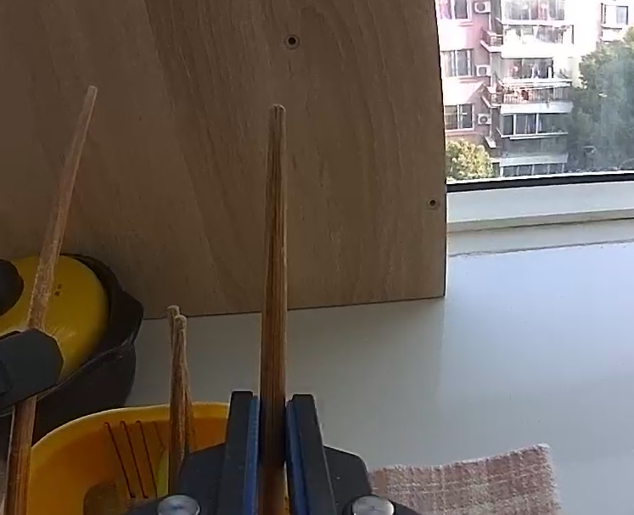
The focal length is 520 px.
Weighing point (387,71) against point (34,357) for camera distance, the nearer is point (34,357).
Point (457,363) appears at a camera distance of 35 cm.
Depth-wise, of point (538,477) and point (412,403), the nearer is point (538,477).
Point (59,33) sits 29 cm from the camera.
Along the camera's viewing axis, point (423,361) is 36 cm out.
